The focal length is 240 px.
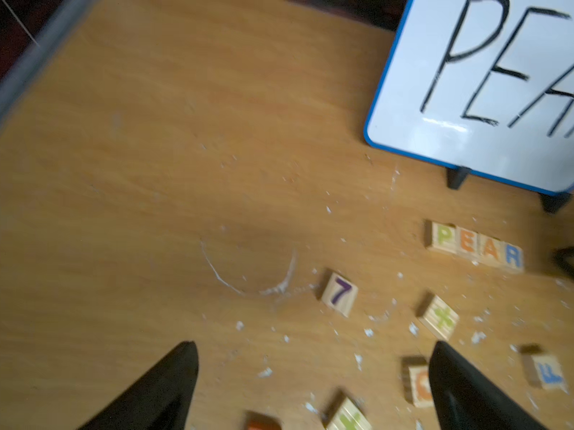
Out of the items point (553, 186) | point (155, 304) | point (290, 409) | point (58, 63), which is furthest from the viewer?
point (58, 63)

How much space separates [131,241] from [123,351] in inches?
3.67

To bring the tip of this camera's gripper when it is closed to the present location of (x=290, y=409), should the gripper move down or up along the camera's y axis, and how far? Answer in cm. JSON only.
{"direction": "down", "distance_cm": 11.0}

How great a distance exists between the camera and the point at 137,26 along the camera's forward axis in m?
0.37

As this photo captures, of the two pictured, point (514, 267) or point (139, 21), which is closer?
point (514, 267)

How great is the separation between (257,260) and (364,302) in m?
0.12

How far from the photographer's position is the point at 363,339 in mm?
238

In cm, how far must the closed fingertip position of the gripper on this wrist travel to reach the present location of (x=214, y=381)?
16.4

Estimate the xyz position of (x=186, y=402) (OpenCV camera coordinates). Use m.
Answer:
(-0.036, 0.064, 0.091)

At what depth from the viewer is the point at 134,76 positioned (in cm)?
33.2

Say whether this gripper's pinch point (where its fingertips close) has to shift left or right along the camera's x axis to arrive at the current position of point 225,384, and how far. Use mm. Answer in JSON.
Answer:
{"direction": "left", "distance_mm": 61}

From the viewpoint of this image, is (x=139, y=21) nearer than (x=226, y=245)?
No

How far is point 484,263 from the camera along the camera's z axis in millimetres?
281

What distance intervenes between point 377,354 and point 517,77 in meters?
0.31

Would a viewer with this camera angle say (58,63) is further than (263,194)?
Yes

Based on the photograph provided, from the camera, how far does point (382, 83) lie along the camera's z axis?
26.0cm

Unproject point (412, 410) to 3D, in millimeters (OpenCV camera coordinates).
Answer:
(119, 173, 219)

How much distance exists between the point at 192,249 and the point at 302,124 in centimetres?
20.5

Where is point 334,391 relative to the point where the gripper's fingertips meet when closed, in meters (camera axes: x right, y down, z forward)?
(0.037, 0.103, 0.125)

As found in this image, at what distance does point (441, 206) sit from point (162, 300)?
339 mm

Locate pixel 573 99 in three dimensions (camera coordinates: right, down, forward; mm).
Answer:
(318, -121, 243)

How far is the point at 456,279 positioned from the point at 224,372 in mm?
268

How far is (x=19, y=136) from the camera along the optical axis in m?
0.29

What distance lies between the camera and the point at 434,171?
324mm

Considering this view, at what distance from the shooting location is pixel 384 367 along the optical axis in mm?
230

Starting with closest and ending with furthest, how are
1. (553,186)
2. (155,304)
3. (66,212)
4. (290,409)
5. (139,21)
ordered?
(290,409)
(155,304)
(66,212)
(553,186)
(139,21)

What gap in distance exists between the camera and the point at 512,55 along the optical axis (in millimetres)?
231
